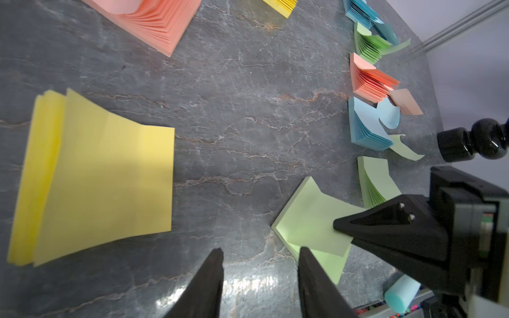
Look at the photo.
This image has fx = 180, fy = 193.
Would the NumPy slice img[:, :img.shape[1] // 2] include the thin light blue page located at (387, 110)?

no

From the camera's view, which way would the thin light blue page have to be slid to move it toward the gripper, right or left?

left

